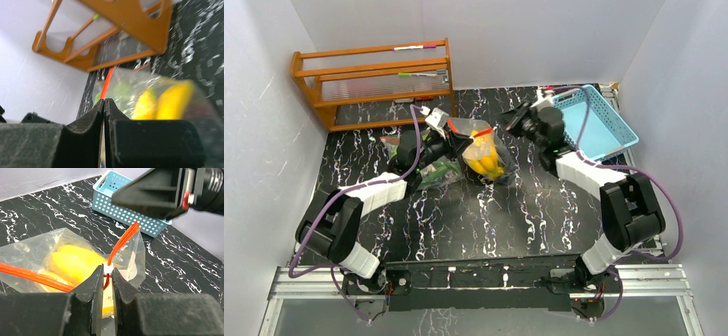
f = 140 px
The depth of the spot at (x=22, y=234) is 36 centimetres.
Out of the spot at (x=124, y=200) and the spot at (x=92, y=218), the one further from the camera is the spot at (x=92, y=218).
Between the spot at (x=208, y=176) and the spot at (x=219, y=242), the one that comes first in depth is the spot at (x=208, y=176).
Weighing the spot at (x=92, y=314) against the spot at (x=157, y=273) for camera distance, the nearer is the spot at (x=92, y=314).
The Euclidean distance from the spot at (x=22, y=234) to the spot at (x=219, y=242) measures 74 centimetres.
